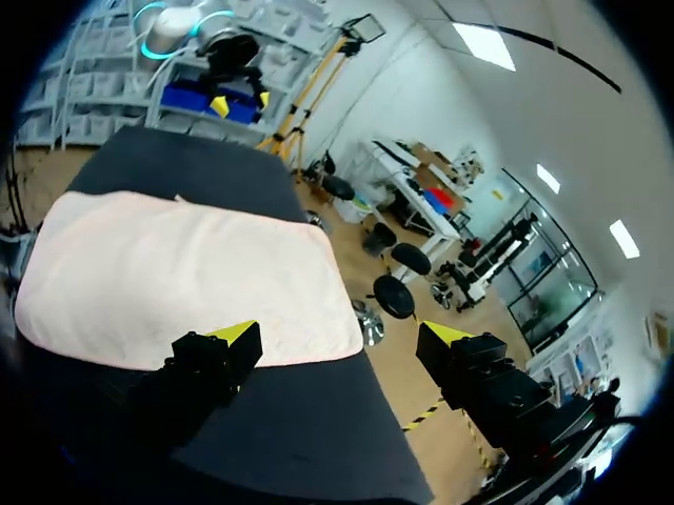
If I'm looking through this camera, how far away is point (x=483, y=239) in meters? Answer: 3.87
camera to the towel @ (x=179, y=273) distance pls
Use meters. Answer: 0.30
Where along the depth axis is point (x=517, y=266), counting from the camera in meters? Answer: 3.19
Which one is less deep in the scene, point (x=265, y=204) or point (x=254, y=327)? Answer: point (x=254, y=327)
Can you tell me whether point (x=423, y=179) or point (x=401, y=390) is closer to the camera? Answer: point (x=401, y=390)
